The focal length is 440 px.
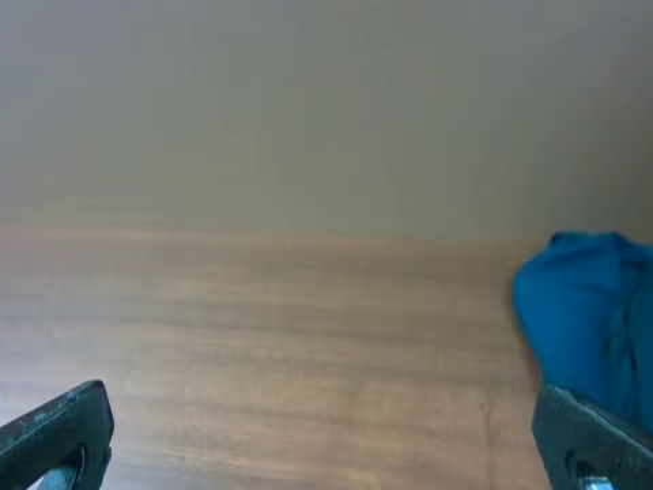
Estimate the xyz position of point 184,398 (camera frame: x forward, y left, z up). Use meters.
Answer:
(0.361, 0.116, -0.125)

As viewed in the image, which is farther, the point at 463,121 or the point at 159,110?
the point at 159,110

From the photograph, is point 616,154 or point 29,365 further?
point 616,154

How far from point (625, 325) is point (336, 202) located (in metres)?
0.360

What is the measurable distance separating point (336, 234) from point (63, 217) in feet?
1.436

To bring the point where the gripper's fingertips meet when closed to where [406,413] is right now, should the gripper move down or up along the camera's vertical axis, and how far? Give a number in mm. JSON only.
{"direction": "down", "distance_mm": 93}

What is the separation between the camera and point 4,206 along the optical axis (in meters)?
0.711

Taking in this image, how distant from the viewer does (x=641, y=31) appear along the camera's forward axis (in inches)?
17.66

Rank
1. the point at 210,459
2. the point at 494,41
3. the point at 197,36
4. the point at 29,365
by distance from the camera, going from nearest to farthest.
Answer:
the point at 210,459 → the point at 29,365 → the point at 494,41 → the point at 197,36

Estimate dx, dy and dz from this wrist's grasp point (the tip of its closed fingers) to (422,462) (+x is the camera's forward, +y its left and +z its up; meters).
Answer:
(0.200, -0.063, -0.111)

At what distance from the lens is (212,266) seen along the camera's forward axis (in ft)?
1.852

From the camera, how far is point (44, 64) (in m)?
0.587

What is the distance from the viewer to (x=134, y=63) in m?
0.564

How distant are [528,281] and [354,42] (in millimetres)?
328

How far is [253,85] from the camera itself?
0.550 m

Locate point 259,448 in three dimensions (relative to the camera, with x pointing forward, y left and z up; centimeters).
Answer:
(31.3, 4.7, -14.4)

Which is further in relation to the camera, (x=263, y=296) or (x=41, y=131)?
(x=41, y=131)

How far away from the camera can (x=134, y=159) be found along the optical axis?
630mm

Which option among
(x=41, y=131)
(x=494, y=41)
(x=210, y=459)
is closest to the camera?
(x=210, y=459)

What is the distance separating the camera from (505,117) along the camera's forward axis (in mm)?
514

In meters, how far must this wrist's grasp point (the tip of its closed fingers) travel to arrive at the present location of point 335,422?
0.255

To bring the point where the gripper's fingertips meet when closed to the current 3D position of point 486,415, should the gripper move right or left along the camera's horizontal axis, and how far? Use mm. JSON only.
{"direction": "right", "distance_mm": 118}

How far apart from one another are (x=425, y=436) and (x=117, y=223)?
1.863ft

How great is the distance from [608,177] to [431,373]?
0.350 metres

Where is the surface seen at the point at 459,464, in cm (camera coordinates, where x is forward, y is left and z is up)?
(29.1, -8.8, -14.6)

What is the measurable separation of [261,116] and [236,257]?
186 millimetres

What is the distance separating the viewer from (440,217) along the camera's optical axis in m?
0.586
